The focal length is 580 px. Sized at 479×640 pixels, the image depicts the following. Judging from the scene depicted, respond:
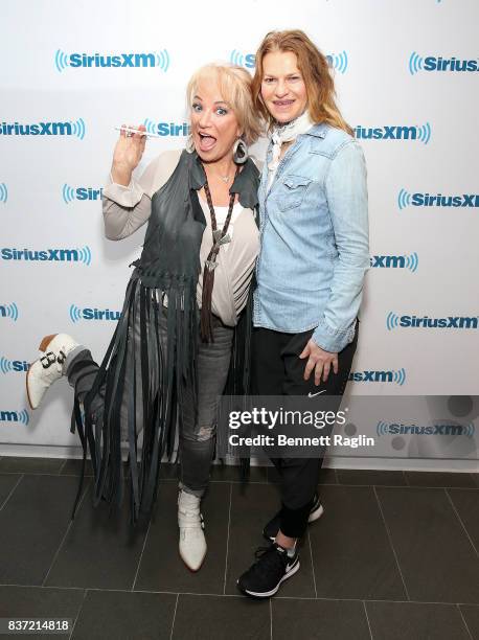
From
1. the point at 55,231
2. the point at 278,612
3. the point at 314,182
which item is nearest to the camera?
the point at 314,182

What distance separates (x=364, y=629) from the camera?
1665 millimetres

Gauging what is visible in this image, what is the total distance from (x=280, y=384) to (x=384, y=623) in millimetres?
757

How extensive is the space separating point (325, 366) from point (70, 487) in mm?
1239

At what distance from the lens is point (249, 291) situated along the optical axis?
66.4 inches

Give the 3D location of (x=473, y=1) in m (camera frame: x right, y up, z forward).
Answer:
(0.72, 0.99, 1.79)

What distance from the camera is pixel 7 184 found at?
79.5 inches

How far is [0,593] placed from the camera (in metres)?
1.74

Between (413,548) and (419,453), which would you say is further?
(419,453)

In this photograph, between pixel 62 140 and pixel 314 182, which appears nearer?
pixel 314 182

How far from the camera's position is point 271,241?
1535 mm

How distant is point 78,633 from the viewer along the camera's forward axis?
1.63m

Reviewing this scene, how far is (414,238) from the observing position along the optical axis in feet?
6.66

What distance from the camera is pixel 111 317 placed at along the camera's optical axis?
2.19 metres

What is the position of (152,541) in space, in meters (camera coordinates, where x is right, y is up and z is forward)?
(-0.30, -0.76, 1.97)

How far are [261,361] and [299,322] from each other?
0.23 m

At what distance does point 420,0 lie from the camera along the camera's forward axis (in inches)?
70.2

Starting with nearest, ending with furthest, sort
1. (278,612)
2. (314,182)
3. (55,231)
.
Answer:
(314,182) < (278,612) < (55,231)

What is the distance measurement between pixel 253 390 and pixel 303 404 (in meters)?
0.24

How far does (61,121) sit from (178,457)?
1.20m

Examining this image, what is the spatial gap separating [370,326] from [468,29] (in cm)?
103

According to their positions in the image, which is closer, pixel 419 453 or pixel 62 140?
pixel 62 140

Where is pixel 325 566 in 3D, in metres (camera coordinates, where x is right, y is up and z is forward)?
(0.28, -0.81, 1.89)
